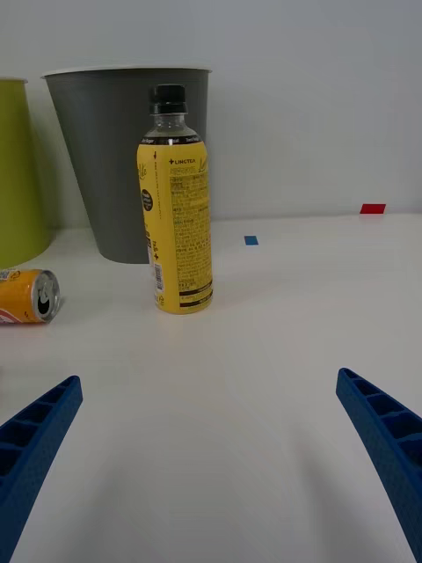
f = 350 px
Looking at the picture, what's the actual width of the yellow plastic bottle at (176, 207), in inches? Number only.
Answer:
2.3
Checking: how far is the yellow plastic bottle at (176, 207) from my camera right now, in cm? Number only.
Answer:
30.1
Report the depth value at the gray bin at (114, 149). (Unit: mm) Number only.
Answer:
388
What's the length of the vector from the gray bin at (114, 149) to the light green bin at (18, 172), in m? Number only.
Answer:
0.160
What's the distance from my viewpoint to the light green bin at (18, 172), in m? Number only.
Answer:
0.454
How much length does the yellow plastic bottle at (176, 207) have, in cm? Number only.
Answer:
20.6
